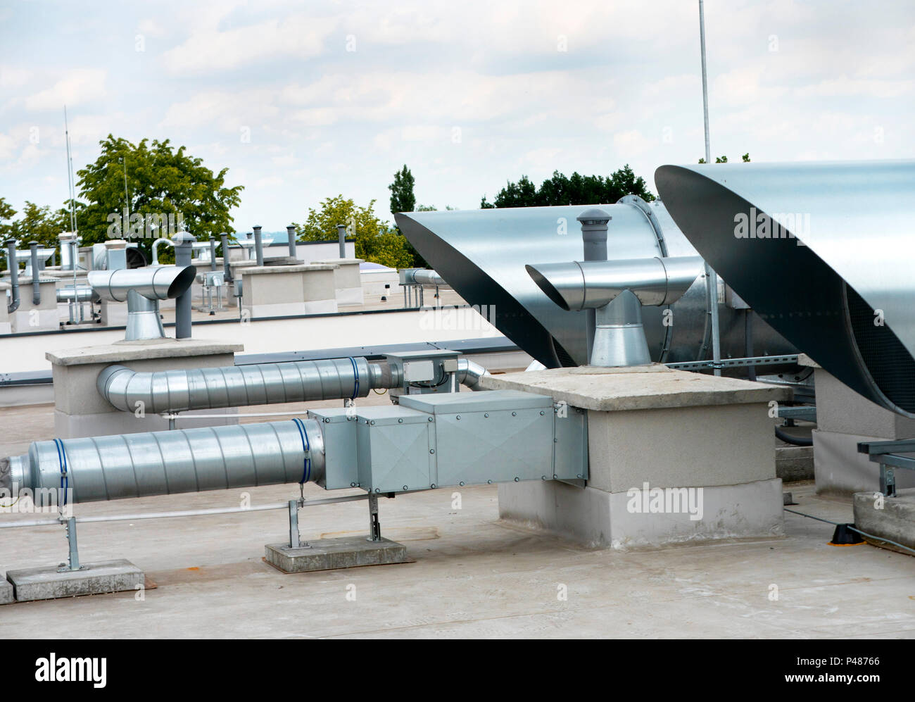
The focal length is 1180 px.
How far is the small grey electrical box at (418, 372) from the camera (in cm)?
1380.5
